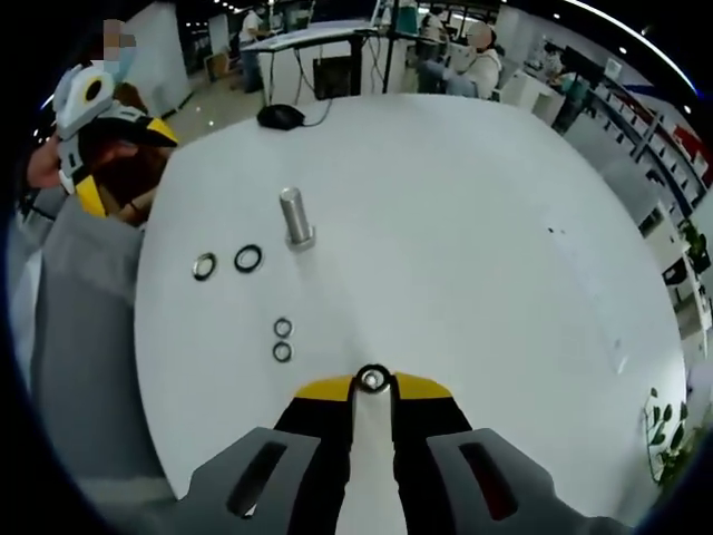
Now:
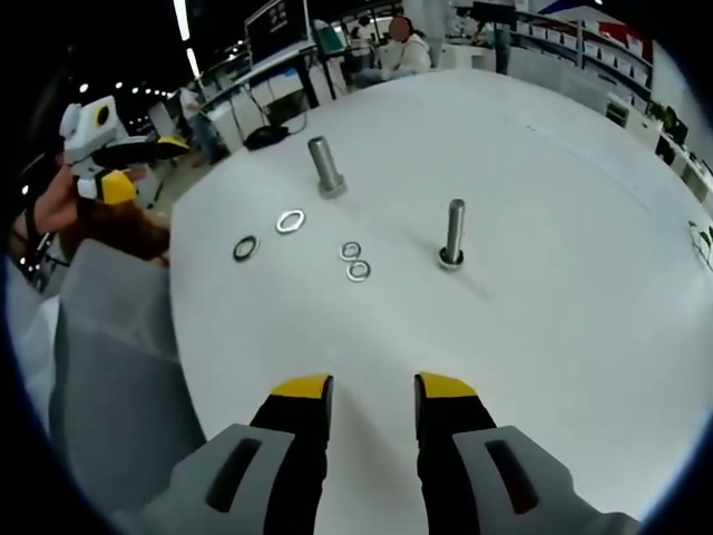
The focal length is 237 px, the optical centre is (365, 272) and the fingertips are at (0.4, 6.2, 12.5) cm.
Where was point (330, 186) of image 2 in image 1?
[296, 239]
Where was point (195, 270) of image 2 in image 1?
[160, 262]
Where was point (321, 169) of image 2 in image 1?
[290, 224]
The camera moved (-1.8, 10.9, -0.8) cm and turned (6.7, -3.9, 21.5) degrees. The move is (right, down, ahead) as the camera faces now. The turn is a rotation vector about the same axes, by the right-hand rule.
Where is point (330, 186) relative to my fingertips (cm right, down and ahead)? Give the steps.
Same point in image 1: (296, 239)
Lens distortion: small
Corrected for the turn = (296, 239) rotated by (-6.7, 3.9, -21.5) degrees = (311, 291)
Shift in y = 291 - 186 = 105 px
Pixels from centre = 291 - 272 = 19 px
Depth = (focal length · move down - pixels from centre · move ahead) / shift = (237 · 10.9 - 19 · (-0.8)) / 105 = (2583.3 - (-15.2)) / 105 = 2598.5 / 105 = 24.7 cm
Right of the camera ≈ -3.9 cm
Down from the camera ≈ -9.5 cm
From the fingertips = (right, down, depth) - fingertips = (-3.9, -9.5, 24.7) - (0.4, 6.2, 12.5) = (-4.3, -15.7, 12.2) cm
Between the fingers? no
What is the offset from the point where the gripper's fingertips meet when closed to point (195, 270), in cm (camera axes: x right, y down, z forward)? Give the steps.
Same point in image 1: (160, 262)
Lens distortion: too large to triangulate
Depth ≈ 24.1 cm
Right of the camera ≈ -21.3 cm
Down from the camera ≈ -0.3 cm
From the fingertips = (right, down, depth) - fingertips = (-21.3, -0.3, 24.1) - (0.4, 6.2, 12.5) = (-21.7, -6.5, 11.6) cm
Between the fingers? no
